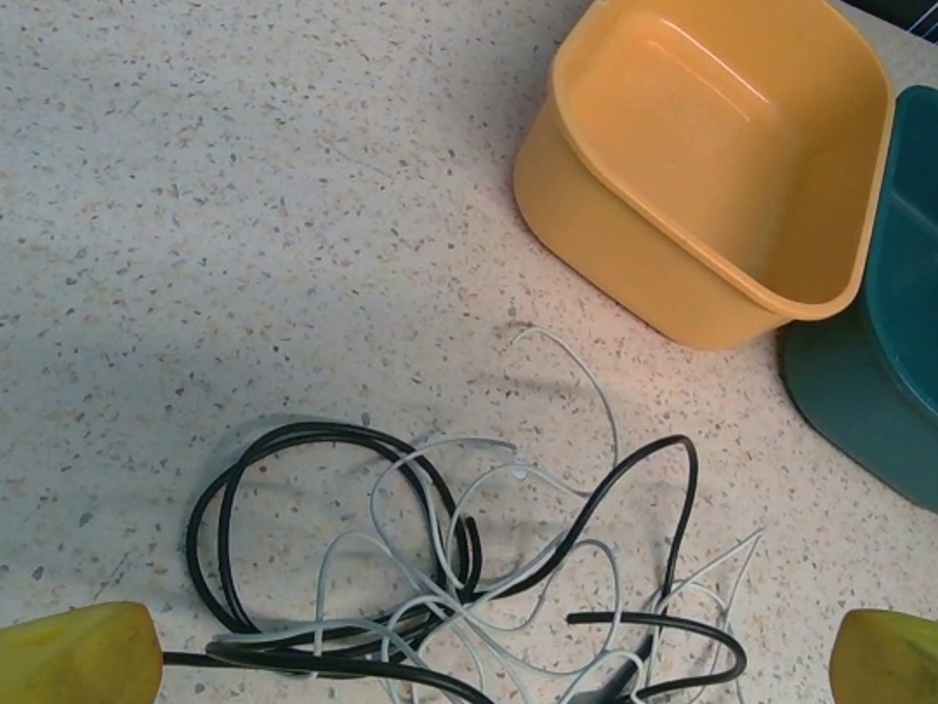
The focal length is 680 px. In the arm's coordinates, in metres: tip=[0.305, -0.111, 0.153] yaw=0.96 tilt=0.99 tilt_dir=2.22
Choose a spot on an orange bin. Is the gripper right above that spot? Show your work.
Orange bin: pixel (700, 166)
Spot straight below the gripper: (318, 678)
Error right in the picture ~ 0.187 m
Error up in the picture ~ 0.276 m
Picture right, in the arm's axes = (cos(yaw), sin(yaw)) = (cos(0.96), sin(0.96)) = (0.574, 0.819)
Picture up, in the arm's axes = (-sin(yaw), cos(yaw)) = (-0.819, 0.574)
Move = error right * picture right + error up * picture up = 0.187 * (0.574, 0.819) + 0.276 * (-0.819, 0.574) = (-0.119, 0.312) m
New position = tip + move = (0.305, -0.111) + (-0.119, 0.312) = (0.186, 0.201) m
Distance to move = sqrt((-0.119)**2 + 0.312**2) = 0.334 m
Lined up (within 0.02 m)? 0.334 >= 0.02, so no
